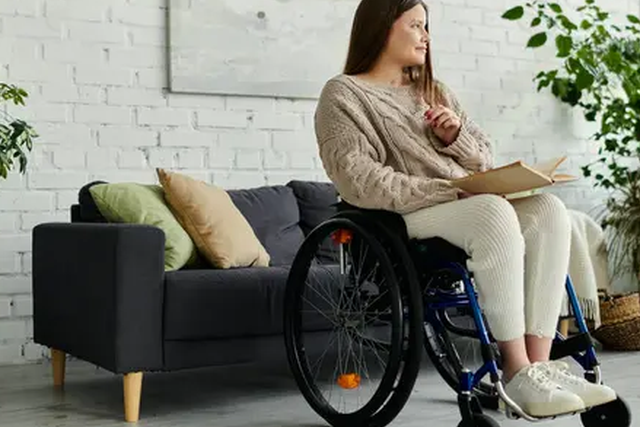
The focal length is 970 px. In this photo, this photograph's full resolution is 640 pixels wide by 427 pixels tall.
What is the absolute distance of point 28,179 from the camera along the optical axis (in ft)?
11.2

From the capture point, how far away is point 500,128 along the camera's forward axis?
4534 mm

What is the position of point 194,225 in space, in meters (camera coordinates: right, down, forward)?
(-0.39, 0.04, 2.99)

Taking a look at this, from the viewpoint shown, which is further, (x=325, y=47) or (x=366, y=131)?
(x=325, y=47)

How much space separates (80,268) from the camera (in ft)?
8.87

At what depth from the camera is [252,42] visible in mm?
3789

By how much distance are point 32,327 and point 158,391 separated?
68 cm

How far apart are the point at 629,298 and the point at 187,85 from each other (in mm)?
1895

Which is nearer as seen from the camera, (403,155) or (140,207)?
(403,155)

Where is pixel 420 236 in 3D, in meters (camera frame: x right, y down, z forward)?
(0.22, 0.05, 2.17)

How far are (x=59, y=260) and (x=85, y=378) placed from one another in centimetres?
54

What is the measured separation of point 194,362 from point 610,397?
3.64 feet

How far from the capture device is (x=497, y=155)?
4.49 meters

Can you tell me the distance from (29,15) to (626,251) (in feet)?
8.86

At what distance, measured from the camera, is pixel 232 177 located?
378 cm

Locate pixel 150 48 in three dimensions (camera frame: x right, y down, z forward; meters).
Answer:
(-0.64, -0.62, 3.63)

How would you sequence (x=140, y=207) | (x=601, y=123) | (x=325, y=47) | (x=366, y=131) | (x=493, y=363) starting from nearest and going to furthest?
(x=493, y=363)
(x=366, y=131)
(x=140, y=207)
(x=325, y=47)
(x=601, y=123)

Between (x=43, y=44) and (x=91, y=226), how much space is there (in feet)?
3.47

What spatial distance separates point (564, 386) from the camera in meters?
2.01

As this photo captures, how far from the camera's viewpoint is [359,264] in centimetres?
227

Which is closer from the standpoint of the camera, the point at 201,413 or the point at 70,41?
the point at 201,413

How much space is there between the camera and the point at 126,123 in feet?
11.7

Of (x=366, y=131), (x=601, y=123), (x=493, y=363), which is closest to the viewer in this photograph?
(x=493, y=363)
